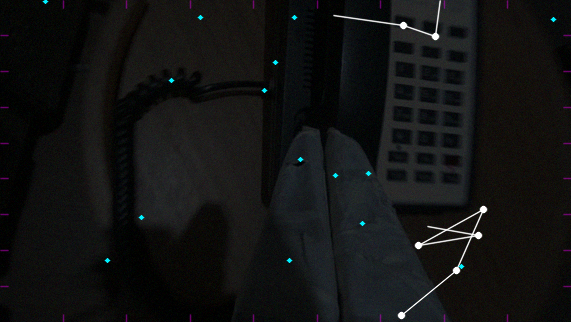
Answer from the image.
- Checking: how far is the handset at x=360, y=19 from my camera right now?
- It's about 25.6 centimetres away.
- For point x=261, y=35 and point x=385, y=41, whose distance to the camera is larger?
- Point x=261, y=35 sits farther back.
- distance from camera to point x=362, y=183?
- The depth is 10.8 centimetres.
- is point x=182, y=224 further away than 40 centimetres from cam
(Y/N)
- N
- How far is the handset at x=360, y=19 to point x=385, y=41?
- roughly 2.1 centimetres
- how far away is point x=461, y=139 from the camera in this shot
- I'd estimate 31.1 centimetres.
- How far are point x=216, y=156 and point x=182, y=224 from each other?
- Just about 5.2 centimetres.
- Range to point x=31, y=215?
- That's 77.9 centimetres.
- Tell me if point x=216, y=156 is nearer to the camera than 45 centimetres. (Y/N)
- Y
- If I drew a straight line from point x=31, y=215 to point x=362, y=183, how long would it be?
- Around 83.2 centimetres, point to point.
